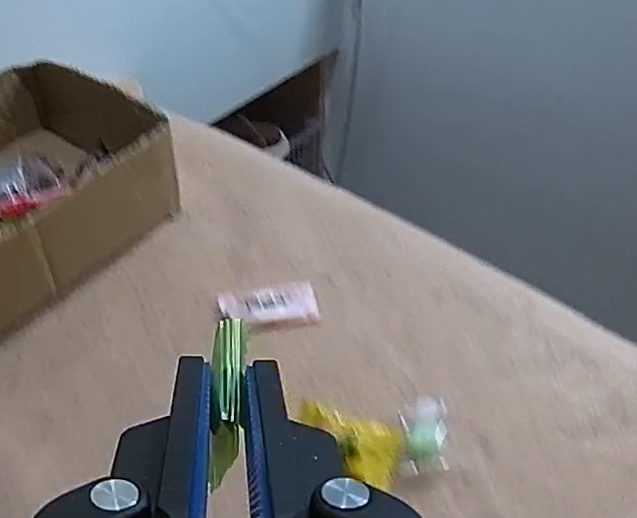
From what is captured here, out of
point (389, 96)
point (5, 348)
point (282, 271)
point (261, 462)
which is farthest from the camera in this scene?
point (389, 96)

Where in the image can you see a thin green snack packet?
[231,365]

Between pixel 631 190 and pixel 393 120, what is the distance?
1.152 feet

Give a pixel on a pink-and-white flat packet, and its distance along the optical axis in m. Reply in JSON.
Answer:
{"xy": [270, 304], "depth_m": 0.306}

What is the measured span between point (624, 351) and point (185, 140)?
1.046 feet

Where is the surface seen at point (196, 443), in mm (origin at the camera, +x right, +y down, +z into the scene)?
(-19, 29, 91)

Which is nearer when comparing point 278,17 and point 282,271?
point 282,271

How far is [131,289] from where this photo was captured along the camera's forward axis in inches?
12.43

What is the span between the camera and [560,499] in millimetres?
236

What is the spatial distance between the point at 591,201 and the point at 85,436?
662mm

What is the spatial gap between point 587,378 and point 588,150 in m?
0.478

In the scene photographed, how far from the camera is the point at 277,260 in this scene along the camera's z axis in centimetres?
33.4

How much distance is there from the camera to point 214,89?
0.659m

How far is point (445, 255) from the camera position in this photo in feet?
1.115

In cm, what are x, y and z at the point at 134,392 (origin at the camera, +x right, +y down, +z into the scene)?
(-8.5, 6.4, 26.8)

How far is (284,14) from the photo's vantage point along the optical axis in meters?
0.700

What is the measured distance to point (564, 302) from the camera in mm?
817

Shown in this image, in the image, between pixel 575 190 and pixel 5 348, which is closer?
pixel 5 348

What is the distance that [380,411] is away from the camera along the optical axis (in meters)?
0.269
